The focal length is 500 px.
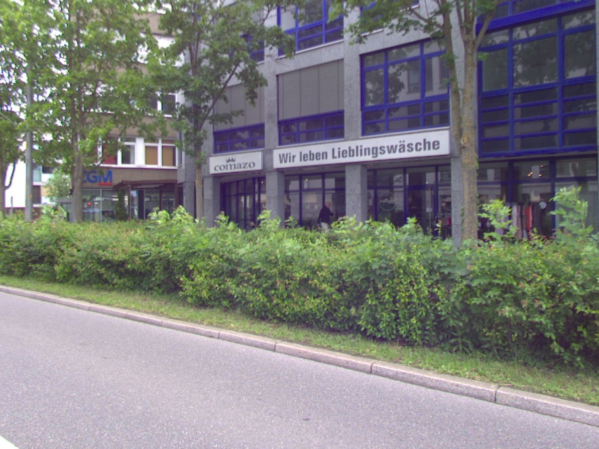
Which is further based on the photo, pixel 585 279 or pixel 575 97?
pixel 575 97

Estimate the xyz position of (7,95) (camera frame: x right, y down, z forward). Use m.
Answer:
(-14.53, -6.25, 23.92)

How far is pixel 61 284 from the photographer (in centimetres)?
1017

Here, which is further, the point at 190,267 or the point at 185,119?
the point at 185,119

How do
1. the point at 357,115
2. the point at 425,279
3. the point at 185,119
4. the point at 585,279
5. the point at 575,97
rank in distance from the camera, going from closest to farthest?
the point at 585,279 → the point at 425,279 → the point at 575,97 → the point at 185,119 → the point at 357,115

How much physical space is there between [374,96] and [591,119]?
719 centimetres

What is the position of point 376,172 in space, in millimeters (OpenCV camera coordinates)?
(2992, -1990, 19778)

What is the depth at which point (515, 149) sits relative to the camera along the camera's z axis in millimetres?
14740

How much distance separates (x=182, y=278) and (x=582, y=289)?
531 cm

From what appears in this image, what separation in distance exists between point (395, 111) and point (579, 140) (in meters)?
5.29

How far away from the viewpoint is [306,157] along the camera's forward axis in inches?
719

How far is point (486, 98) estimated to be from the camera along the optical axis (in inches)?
591

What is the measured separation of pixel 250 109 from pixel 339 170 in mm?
4365

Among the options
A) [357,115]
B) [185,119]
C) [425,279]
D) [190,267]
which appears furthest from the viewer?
[357,115]

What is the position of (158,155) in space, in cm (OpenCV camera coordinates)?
(-923, -438, 3213)

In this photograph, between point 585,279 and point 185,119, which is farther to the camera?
point 185,119

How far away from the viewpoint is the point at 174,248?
26.1 ft

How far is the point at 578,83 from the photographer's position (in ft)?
44.9

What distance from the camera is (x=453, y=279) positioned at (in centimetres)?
555

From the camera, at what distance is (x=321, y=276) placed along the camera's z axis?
19.8ft

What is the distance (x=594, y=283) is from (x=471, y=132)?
6.84 metres

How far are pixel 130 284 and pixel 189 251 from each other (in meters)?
1.87

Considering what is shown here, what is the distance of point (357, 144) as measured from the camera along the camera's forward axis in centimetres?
1690
